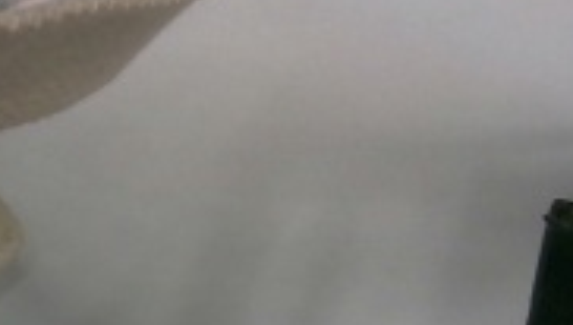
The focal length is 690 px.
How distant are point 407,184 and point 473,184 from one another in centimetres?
3.3

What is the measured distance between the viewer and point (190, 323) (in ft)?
0.611

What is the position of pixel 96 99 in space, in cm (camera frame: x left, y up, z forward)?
(7.0, 2.3, 24.4)

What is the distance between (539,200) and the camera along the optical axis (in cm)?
30.2

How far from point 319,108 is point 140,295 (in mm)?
133

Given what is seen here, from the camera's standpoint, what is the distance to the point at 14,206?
7.52 inches

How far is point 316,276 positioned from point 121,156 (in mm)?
75

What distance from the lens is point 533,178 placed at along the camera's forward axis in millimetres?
313

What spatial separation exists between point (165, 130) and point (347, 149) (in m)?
0.075

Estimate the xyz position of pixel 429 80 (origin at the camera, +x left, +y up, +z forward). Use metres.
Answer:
(-0.066, 0.039, 0.347)

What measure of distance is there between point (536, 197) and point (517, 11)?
19.0 cm

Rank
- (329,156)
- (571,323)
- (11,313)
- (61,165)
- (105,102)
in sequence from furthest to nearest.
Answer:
(329,156) → (105,102) → (61,165) → (11,313) → (571,323)

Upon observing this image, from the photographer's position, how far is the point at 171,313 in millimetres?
186

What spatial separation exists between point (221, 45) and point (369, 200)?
97mm

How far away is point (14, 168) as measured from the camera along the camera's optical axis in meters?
0.203

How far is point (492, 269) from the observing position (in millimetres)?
256

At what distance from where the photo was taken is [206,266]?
20.5cm

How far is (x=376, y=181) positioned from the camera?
0.886 feet

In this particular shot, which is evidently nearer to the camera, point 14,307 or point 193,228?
point 14,307

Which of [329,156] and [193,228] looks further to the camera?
[329,156]

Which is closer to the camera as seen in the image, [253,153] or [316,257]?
[316,257]

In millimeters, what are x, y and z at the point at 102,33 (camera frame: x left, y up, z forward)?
(20, 14, 73)

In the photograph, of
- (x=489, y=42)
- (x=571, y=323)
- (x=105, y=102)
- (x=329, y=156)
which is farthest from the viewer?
(x=489, y=42)
